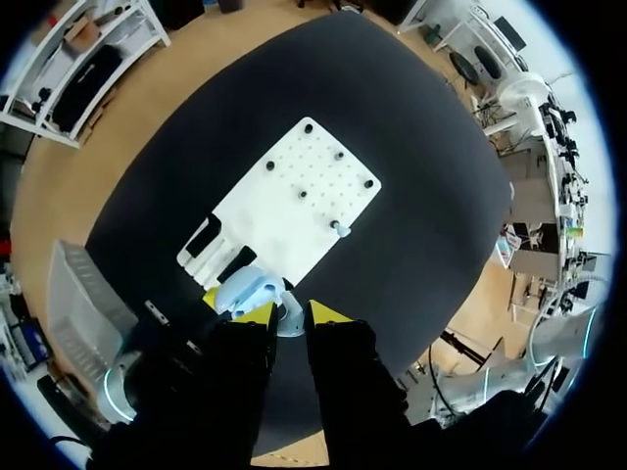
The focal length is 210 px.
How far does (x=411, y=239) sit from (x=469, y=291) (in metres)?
0.23

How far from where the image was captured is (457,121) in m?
0.32

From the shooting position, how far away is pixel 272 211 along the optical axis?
28.4 centimetres

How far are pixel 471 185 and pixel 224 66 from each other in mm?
550

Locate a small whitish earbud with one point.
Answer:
(289, 319)

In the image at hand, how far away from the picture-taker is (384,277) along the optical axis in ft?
1.00

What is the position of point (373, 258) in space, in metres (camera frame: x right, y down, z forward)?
(0.113, 0.045, 0.303)

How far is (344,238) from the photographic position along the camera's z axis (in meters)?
0.30

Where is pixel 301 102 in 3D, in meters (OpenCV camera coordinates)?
(0.002, -0.203, 0.289)

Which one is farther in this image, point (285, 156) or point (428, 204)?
point (428, 204)

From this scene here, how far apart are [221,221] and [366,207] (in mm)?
213

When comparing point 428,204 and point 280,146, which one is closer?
point 280,146

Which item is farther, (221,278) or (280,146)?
(280,146)

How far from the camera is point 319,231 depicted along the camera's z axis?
0.29 m

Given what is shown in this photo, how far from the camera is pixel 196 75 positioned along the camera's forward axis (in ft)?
0.90

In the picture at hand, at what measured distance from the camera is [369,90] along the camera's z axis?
0.30 metres

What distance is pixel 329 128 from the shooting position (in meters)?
0.29

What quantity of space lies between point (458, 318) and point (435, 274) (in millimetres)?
1047
